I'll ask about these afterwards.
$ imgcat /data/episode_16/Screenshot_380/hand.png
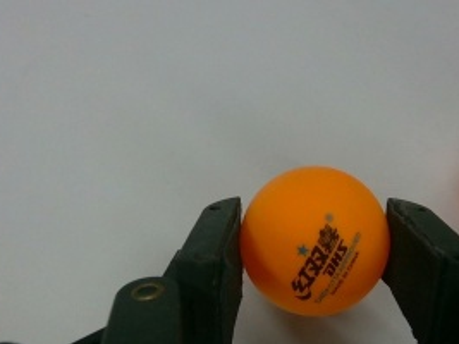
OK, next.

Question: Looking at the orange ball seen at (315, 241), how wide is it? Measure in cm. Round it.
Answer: 3 cm

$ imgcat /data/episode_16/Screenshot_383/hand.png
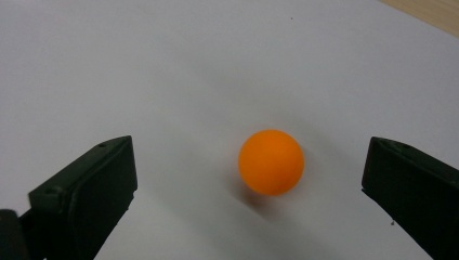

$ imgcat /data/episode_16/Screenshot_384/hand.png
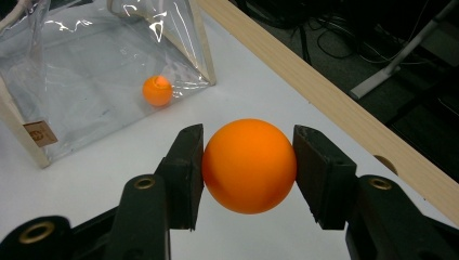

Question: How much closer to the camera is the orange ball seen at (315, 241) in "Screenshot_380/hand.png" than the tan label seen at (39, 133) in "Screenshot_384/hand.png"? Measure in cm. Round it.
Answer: 17 cm

